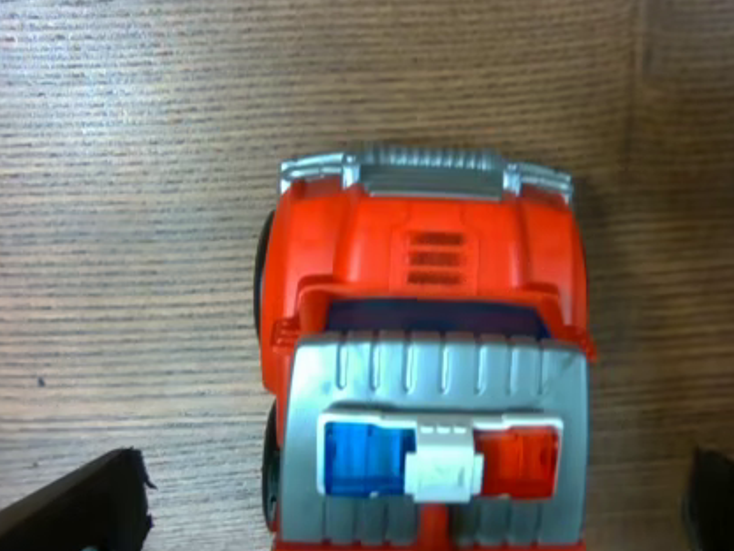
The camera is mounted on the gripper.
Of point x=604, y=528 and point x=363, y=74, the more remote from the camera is point x=604, y=528.
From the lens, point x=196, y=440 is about 15.0 cm away.
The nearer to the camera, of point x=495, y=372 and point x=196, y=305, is point x=495, y=372.
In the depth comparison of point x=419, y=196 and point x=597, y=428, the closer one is point x=419, y=196.
